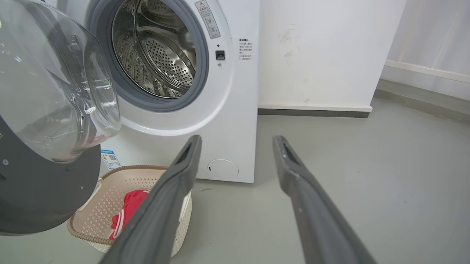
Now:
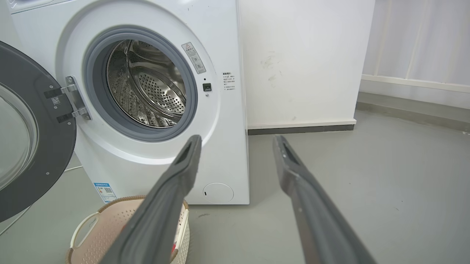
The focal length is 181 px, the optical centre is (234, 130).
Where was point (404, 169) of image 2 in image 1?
[417, 163]
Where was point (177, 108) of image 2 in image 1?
[185, 80]
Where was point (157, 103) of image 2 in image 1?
[164, 73]
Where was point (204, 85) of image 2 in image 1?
[217, 52]
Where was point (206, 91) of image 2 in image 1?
[219, 59]
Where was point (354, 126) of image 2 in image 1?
[369, 113]
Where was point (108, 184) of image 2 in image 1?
[112, 152]
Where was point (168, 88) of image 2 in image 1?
[177, 58]
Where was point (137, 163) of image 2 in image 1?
[142, 133]
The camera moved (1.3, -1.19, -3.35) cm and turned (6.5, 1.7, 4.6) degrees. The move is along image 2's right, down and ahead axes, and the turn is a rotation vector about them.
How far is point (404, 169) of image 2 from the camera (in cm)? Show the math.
Match in image 1: (417, 163)
Lens distortion: too large to triangulate
Estimated depth ≈ 78.7 cm
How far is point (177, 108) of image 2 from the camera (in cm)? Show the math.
Match in image 1: (185, 80)
Lens distortion: small
Corrected for the turn = (185, 80) rotated by (-6.5, -1.7, -4.6) degrees = (177, 105)
Shift in y = 105 - 108 = -3 px, too small to triangulate
Estimated depth ≈ 92.6 cm
